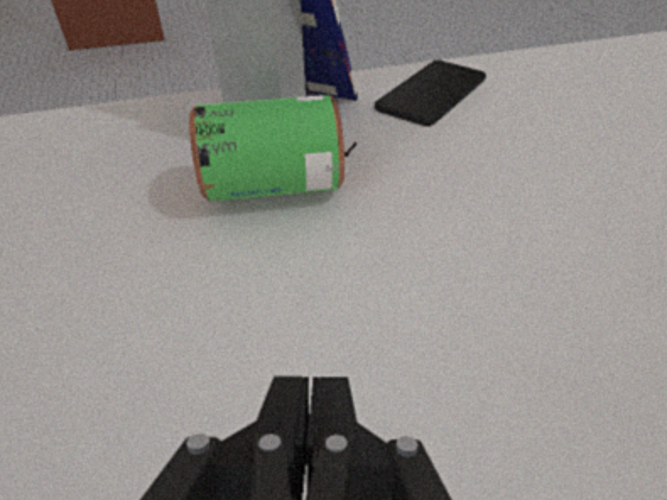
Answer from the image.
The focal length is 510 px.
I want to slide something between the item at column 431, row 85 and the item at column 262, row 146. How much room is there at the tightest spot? 10.5 centimeters.
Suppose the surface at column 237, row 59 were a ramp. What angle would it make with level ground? 90°.
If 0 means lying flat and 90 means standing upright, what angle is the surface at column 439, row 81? 0°.
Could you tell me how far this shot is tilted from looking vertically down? 48°.
